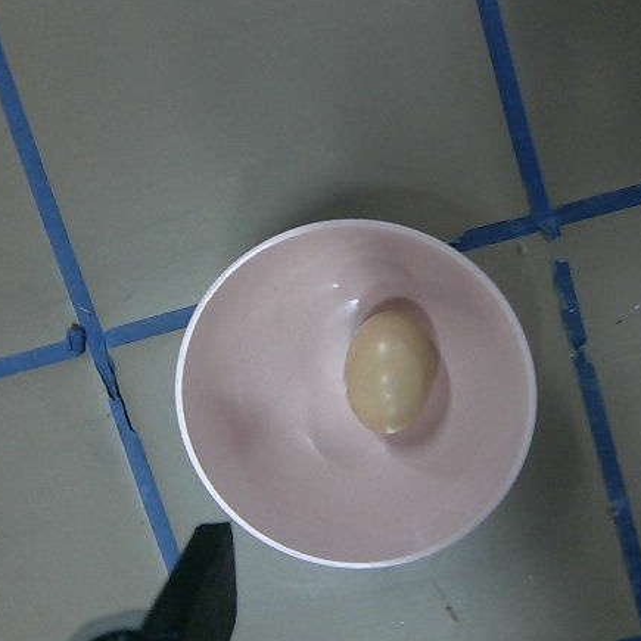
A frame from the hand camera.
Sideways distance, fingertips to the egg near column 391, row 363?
Left 0.4 in

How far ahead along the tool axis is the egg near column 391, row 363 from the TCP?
6.0 in

